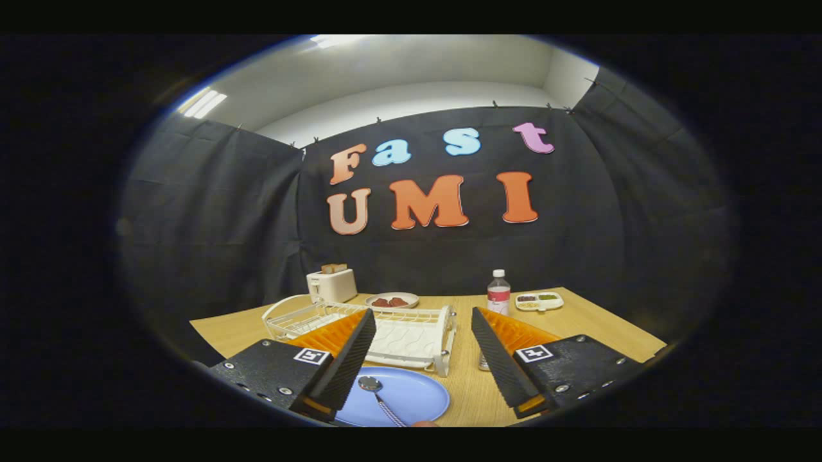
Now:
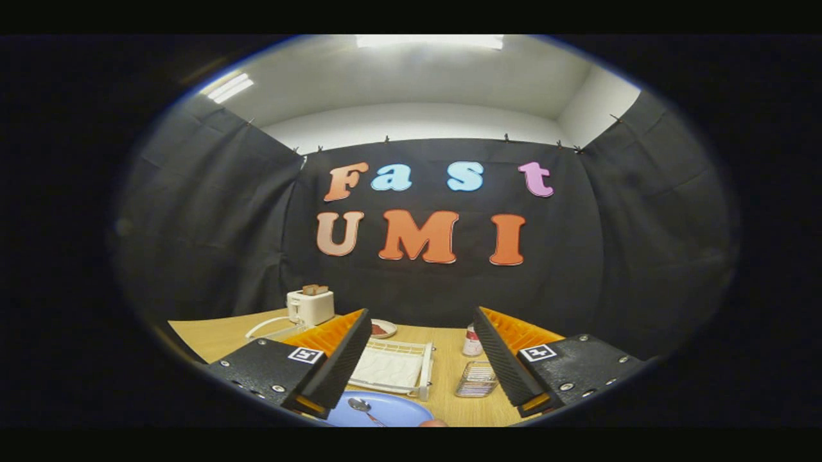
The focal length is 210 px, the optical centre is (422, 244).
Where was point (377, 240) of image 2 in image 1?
[388, 213]
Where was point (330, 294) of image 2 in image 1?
[349, 271]
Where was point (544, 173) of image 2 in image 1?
[540, 132]
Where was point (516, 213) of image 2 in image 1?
[521, 170]
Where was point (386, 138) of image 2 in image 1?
[378, 120]
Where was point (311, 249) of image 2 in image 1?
[326, 232]
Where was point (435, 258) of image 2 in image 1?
[447, 222]
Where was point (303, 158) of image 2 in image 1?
[302, 150]
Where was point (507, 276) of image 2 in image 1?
[524, 234]
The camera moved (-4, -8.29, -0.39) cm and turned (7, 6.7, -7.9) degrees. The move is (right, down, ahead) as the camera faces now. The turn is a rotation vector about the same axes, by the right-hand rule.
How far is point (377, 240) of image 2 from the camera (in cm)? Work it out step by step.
Match in image 1: (388, 213)
Lens distortion: too large to triangulate
Depth by eye ≈ 94.1 cm
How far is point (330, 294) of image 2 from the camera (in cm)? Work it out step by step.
Match in image 1: (349, 271)
Lens distortion: too large to triangulate
Depth by eye ≈ 76.3 cm
